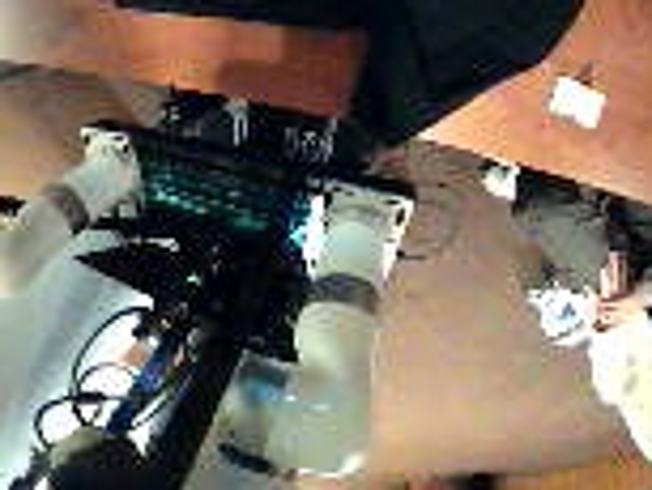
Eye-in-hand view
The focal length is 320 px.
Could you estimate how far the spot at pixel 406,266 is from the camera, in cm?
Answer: 149.3cm
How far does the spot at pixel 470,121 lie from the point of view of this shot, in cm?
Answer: 30.9cm
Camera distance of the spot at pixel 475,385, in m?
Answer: 2.071m
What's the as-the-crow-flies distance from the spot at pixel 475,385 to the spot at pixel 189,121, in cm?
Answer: 231.2cm
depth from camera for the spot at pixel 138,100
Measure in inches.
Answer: 44.9in
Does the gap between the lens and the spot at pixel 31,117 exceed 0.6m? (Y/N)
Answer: Y
